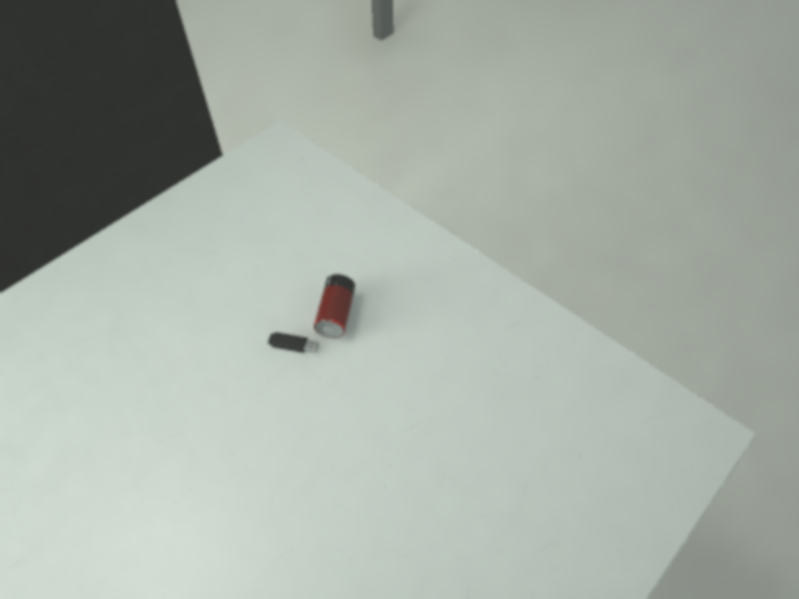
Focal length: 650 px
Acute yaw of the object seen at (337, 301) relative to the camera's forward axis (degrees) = 10
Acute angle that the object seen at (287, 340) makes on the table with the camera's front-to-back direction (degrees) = 76
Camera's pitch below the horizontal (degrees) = 53
